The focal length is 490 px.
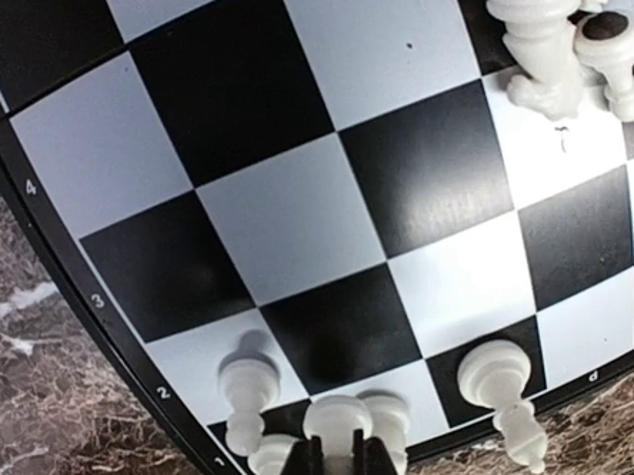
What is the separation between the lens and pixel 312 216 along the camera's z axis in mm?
103

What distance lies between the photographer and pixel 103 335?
0.115 meters

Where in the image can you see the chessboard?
[240,69]

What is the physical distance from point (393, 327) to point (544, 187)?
1.91 inches

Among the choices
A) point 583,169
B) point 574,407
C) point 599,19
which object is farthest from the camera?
point 574,407

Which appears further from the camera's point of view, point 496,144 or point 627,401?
point 627,401

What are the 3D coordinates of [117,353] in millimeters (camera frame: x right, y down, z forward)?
(-51, 30, 117)

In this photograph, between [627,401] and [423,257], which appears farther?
[627,401]

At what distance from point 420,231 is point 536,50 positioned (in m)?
0.046

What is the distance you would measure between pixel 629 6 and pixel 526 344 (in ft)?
0.292

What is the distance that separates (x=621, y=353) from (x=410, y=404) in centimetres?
6.8

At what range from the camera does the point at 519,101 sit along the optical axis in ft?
0.289

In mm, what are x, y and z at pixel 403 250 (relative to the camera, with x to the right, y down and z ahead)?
(19, 3, 107)

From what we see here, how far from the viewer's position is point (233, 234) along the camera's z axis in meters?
0.104

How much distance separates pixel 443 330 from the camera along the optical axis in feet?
0.387

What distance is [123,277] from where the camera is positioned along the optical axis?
0.354 feet

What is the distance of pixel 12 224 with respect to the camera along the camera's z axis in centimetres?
11.8

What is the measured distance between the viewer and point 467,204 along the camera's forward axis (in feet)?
0.338
